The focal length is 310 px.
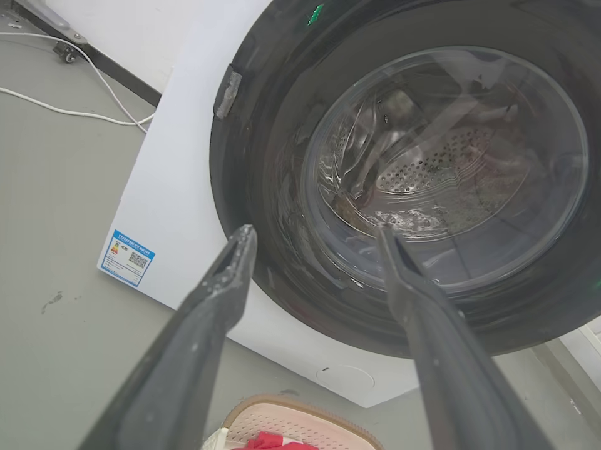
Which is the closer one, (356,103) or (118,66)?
(356,103)

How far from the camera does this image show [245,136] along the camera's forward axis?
0.322 meters

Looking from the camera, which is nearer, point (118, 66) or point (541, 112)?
point (541, 112)

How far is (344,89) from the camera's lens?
29.8 centimetres

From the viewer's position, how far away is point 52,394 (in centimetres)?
45.0

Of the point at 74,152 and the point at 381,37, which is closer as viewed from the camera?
the point at 381,37

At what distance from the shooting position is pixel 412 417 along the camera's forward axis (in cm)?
75.6

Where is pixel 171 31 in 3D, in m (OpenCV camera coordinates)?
(-0.355, -0.535, 0.837)

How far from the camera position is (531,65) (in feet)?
0.794

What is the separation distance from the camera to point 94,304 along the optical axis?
0.558 m

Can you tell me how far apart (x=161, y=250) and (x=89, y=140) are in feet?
1.593

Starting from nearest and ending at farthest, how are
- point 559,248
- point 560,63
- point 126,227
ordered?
point 560,63 → point 559,248 → point 126,227

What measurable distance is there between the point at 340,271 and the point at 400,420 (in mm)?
547

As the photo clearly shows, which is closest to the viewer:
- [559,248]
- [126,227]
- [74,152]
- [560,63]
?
[560,63]

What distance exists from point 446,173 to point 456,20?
19.3 cm

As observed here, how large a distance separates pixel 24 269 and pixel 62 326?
12.4 cm

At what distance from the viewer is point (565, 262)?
1.064ft

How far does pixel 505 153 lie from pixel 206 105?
0.346 meters

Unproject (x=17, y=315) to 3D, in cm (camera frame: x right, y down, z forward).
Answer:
(-43.8, 14.0, 48.9)

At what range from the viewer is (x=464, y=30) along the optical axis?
9.39 inches

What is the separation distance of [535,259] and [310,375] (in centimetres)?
48.1

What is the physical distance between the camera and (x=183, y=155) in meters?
0.384

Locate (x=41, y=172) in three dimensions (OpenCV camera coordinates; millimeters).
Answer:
(-542, -110, 657)
